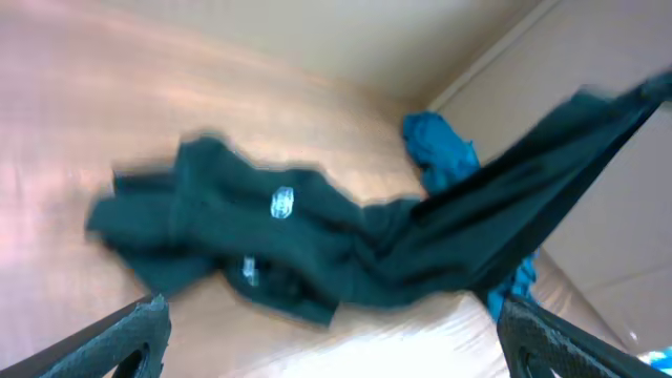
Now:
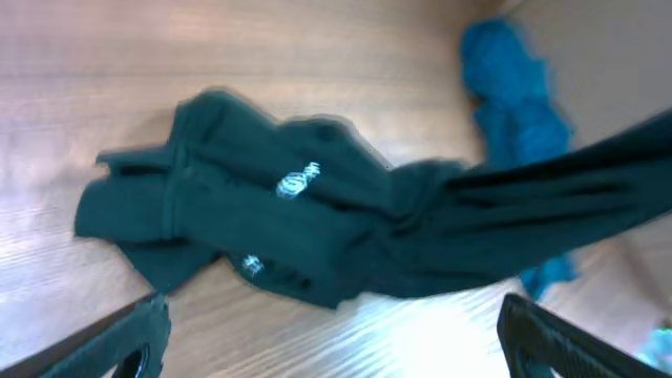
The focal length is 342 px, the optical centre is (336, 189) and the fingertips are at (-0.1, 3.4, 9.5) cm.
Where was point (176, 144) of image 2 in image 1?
[182, 169]
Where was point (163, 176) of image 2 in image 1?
[170, 192]
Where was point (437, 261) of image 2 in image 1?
[416, 271]
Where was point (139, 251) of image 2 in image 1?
[139, 258]
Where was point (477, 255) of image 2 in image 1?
[450, 256]
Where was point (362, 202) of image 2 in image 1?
[343, 220]
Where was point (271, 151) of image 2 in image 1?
[261, 181]
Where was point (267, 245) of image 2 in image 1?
[265, 247]
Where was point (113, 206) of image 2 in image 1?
[125, 211]
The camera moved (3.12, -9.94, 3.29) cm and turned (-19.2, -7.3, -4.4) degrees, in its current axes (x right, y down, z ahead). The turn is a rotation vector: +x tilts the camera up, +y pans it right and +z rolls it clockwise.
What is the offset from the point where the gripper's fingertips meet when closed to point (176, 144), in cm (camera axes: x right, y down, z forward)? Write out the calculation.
Same point in image 1: (182, 169)
Lens distortion: small
Without the rotation = (182, 169) rotated by (19.2, 7.3, 4.4) degrees = (228, 40)
Parallax in y = 40 - 144 = -104 px
Pixels from centre = 40 - 189 = -149 px
Depth = (focal length × move down - pixels from centre × move ahead) / parallax = (342 × (-9.94) - (-149) × 3.29) / (-104) = (-3399.48 - (-490.21)) / (-104) = -2909.27 / (-104) = 28.0 cm
Right of the camera = (x - centre x) × depth / focal length = (176 - 336) × 28.0 / 342 = -13.1 cm
Down from the camera = (y - centre y) × depth / focal length = (144 - 189) × 28.0 / 342 = -3.7 cm
From the fingertips = (right, down, depth) - fingertips = (-13.1, -3.7, 28.0) - (-0.1, 3.4, 9.5) = (-13.0, -7.1, 18.5) cm
Would the fingertips close on that exact spot? no
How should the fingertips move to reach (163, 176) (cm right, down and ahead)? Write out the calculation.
Same point in image 1: (170, 192)
Lens distortion: small
Without the rotation = (170, 192) rotated by (19.2, 7.3, 4.4) degrees = (218, 65)
Parallax in y = 65 - 176 = -111 px
Pixels from centre = 65 - 189 = -124 px
Depth = (focal length × move down - pixels from centre × move ahead) / parallax = (342 × (-9.94) - (-124) × 3.29) / (-111) = (-3399.48 - (-407.96)) / (-111) = -2991.52 / (-111) = 27.0 cm
Right of the camera ≈ -13.9 cm
Down from the camera ≈ -1.0 cm
From the fingertips = (right, down, depth) - fingertips = (-13.9, -1.0, 27.0) - (-0.1, 3.4, 9.5) = (-13.8, -4.4, 17.5) cm
Would the fingertips close on that exact spot? no
